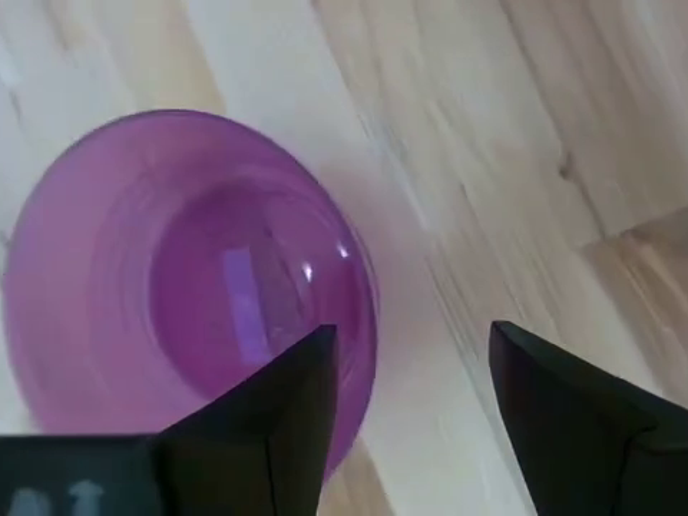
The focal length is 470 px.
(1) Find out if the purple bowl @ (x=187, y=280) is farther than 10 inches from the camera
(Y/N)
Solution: N
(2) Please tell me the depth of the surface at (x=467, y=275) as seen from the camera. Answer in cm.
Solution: 14.7 centimetres
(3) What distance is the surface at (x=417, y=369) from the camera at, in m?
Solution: 0.154 metres
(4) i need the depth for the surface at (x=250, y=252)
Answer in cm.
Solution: 16.9 centimetres
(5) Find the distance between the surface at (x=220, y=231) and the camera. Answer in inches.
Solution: 6.8 inches
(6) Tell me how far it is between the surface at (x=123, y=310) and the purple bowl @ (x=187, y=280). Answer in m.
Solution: 0.025 metres
